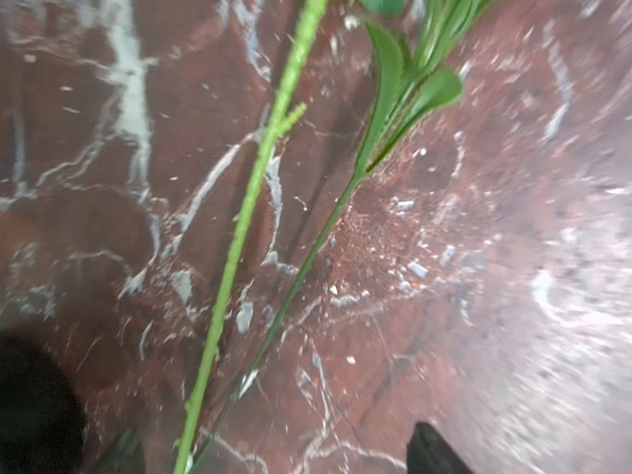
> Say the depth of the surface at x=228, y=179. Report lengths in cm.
Somewhere near 17.7 cm.
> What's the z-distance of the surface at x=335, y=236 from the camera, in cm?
About 17.2 cm.
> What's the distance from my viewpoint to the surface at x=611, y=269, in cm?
Its depth is about 15.7 cm.
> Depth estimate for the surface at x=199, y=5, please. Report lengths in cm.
17.0 cm, roughly.
